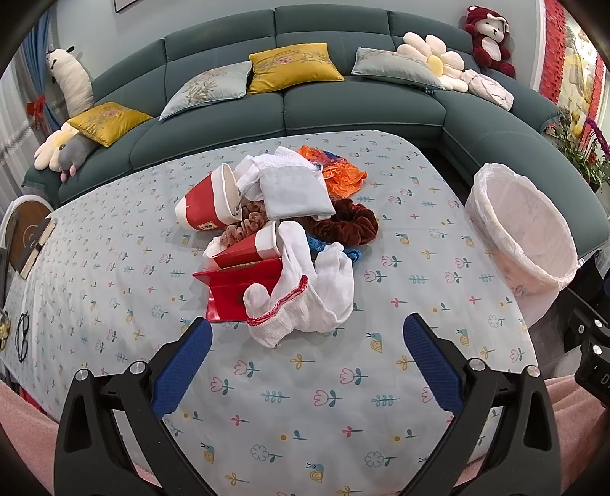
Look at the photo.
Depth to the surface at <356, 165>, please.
37.7 cm
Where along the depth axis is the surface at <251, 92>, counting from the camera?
85.5 cm
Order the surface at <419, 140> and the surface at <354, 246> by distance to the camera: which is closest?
The surface at <354, 246>
